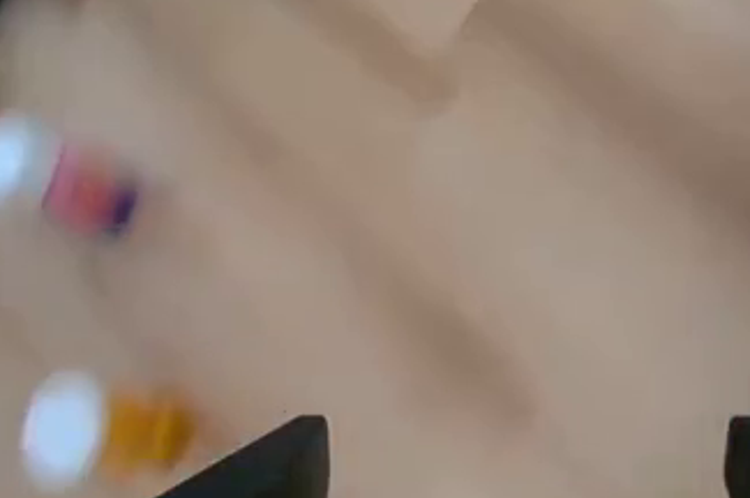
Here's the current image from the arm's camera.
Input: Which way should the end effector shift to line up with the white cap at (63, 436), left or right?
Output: Left.
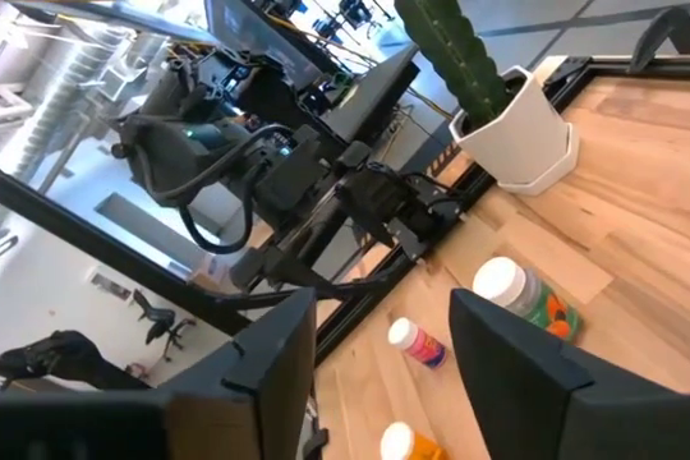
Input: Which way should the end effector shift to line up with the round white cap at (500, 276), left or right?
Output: Right.
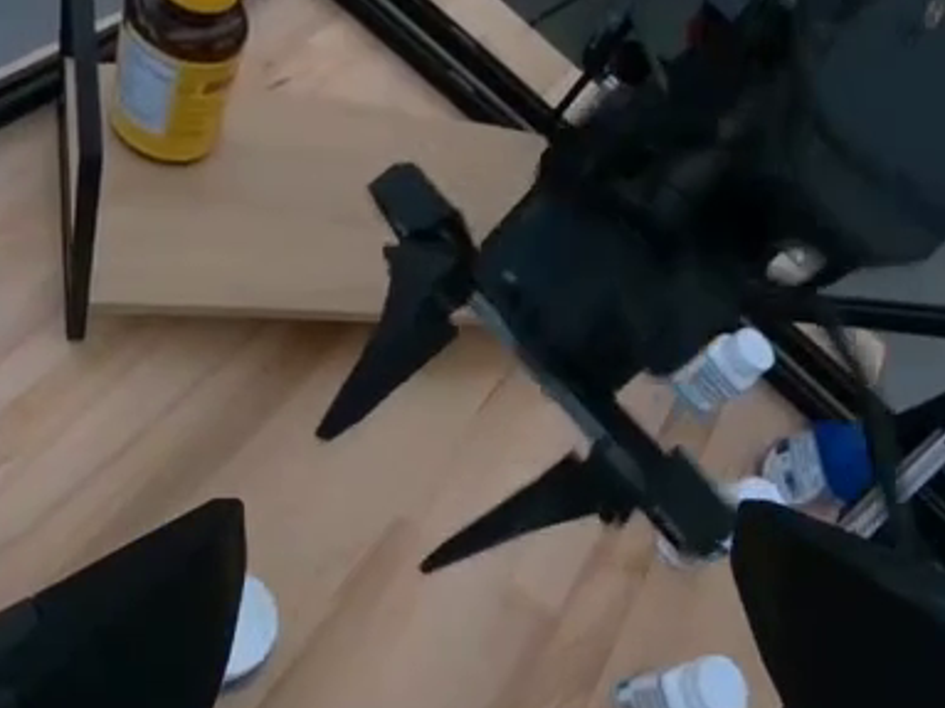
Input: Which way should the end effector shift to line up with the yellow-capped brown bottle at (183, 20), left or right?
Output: Left.
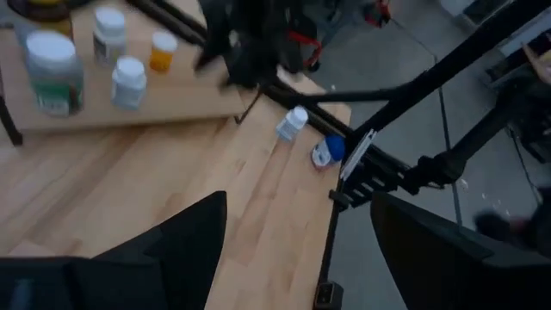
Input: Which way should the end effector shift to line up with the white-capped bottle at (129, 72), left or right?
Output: Left.
